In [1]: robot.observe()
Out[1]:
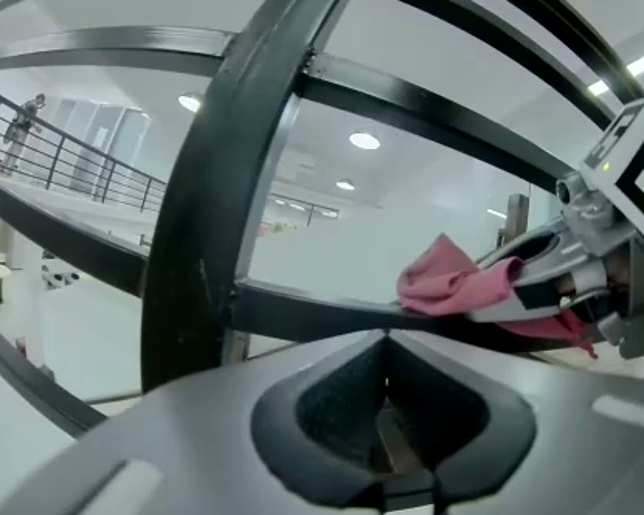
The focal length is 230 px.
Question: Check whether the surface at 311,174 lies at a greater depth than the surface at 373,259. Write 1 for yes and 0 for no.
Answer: 1

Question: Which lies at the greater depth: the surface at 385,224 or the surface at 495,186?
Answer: surface at 495,186

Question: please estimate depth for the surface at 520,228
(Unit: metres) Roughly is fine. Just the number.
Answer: 1.3

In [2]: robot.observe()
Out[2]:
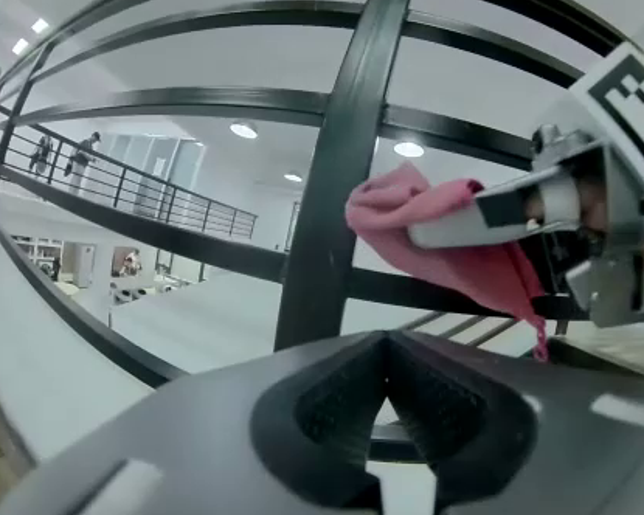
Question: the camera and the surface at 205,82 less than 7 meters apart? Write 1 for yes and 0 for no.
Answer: 1

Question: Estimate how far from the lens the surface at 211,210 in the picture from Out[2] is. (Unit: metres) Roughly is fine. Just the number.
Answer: 5.1

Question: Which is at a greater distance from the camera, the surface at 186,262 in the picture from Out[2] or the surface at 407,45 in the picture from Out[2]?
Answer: surface at 186,262 in the picture from Out[2]

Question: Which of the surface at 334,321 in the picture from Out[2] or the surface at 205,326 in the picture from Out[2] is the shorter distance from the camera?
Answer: surface at 334,321 in the picture from Out[2]

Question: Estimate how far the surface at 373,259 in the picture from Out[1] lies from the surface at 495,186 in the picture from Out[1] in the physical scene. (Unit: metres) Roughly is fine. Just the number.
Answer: 2.2

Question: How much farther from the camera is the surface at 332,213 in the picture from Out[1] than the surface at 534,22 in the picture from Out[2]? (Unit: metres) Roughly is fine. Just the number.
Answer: 5.5

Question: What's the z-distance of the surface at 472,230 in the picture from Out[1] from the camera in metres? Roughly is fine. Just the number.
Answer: 1.4

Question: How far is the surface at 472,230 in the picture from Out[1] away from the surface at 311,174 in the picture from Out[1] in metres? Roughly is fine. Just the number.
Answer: 5.0

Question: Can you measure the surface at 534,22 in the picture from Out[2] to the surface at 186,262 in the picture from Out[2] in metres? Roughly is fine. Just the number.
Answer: 8.8

